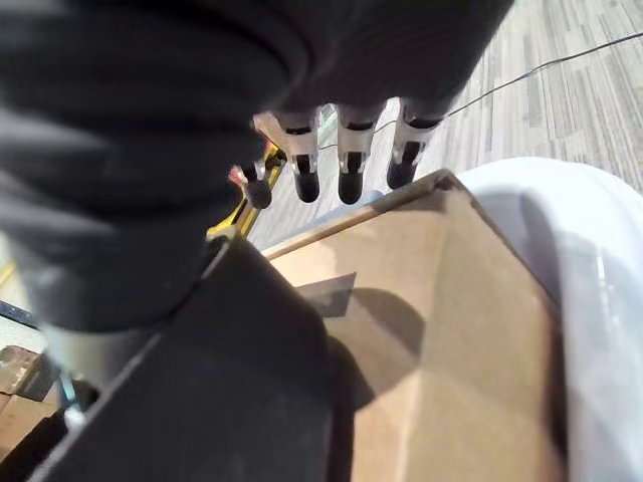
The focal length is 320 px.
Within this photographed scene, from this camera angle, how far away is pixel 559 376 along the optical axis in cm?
12.4

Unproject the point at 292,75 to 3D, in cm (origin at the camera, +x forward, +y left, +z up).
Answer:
(6.5, 0.2, 3.7)

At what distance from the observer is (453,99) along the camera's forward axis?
0.10 m

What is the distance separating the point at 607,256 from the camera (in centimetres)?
11.5

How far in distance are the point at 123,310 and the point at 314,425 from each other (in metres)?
0.06

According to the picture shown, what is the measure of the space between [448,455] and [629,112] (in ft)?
3.00

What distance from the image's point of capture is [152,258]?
6.2 centimetres

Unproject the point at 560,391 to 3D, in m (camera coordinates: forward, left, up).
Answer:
(0.121, -0.098, -0.052)

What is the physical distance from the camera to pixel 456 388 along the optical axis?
0.10 meters

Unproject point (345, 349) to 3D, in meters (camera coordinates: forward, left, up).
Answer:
(0.105, -0.014, -0.031)

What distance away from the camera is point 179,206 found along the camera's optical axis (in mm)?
58

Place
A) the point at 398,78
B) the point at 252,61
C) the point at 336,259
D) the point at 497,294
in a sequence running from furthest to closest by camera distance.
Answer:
1. the point at 336,259
2. the point at 497,294
3. the point at 398,78
4. the point at 252,61

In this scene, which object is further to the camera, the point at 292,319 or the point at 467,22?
the point at 292,319

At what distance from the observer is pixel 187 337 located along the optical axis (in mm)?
72

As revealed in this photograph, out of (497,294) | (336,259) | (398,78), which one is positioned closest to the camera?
(398,78)

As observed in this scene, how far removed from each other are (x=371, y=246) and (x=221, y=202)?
0.266 feet

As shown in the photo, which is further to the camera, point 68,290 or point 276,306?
point 276,306

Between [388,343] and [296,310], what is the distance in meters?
0.03

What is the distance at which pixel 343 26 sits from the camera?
6.3 centimetres

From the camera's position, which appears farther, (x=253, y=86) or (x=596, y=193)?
(x=596, y=193)

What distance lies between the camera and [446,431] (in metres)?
0.09

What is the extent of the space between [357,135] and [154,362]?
10.2cm

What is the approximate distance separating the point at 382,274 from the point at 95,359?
0.09 meters
